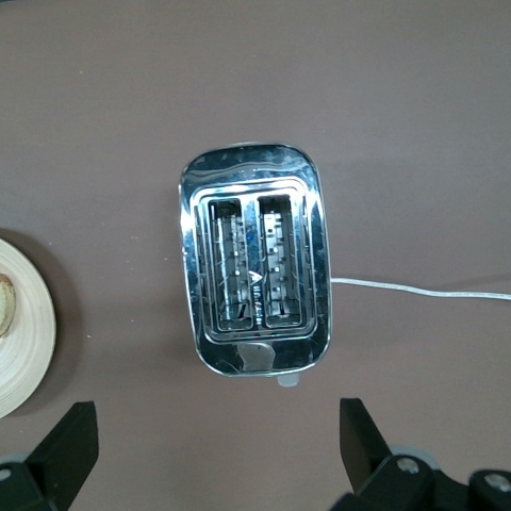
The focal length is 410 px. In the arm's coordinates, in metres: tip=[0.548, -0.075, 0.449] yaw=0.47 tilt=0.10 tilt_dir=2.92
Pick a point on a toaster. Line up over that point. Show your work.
Toaster: at (256, 273)
Going straight down, the gripper lands at: (254, 300)
Offset right in the picture: about 0.002 m
Offset up in the picture: about 0.029 m
Picture right, in the arm's axes = (cos(yaw), sin(yaw)) = (cos(0.47), sin(0.47)) = (0.892, 0.453)
Picture up, in the arm's axes = (-sin(yaw), cos(yaw)) = (-0.453, 0.892)
Move = offset right * picture right + offset up * picture up = 0.002 * (0.892, 0.453) + 0.029 * (-0.453, 0.892) = (-0.011, 0.027) m
Target = tip + move = (0.548, -0.075) + (-0.011, 0.027) = (0.537, -0.048) m
Length of the move = sqrt((-0.011)^2 + 0.027^2) = 0.029 m
Lined up before moving (within 0.02 m)? 0.029 >= 0.02, so no
